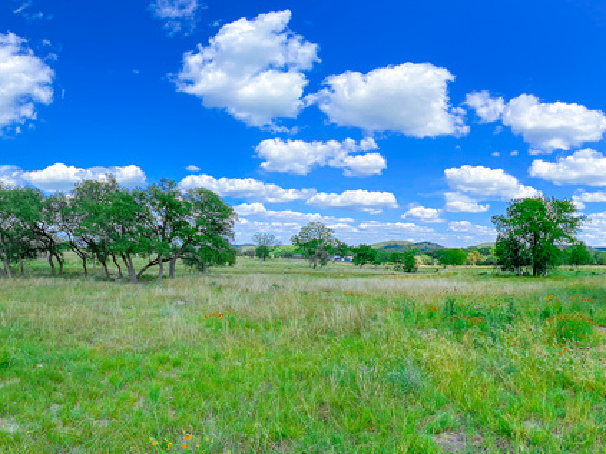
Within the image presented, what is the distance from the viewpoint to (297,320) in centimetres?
1075

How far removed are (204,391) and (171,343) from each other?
10.9ft

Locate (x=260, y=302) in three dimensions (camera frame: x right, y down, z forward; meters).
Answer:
(-1.69, 2.88, 14.84)

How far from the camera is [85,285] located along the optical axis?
78.7 feet

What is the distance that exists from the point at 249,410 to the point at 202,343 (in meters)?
4.13

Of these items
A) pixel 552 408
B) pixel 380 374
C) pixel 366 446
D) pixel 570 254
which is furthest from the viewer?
pixel 570 254

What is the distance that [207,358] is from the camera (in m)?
7.67

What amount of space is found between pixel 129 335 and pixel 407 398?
6832 mm

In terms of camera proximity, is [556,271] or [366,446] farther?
[556,271]

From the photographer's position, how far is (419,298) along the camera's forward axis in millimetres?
15544

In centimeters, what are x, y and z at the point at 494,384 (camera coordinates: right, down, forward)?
(280, 232, 602)

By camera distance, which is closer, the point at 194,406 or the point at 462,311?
the point at 194,406

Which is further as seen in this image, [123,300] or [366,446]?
[123,300]

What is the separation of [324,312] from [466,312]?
3.71 m

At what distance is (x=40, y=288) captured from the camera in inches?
830

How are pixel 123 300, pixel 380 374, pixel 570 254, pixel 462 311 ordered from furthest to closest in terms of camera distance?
pixel 570 254 → pixel 123 300 → pixel 462 311 → pixel 380 374

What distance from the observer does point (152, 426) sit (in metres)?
4.65

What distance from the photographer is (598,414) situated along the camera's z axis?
496 centimetres

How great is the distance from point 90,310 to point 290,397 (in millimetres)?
10373

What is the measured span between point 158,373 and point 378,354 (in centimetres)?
404

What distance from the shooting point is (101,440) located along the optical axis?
14.3ft

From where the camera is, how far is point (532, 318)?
399 inches

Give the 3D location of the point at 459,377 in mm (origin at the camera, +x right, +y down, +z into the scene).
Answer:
(2306, 2246, 6068)
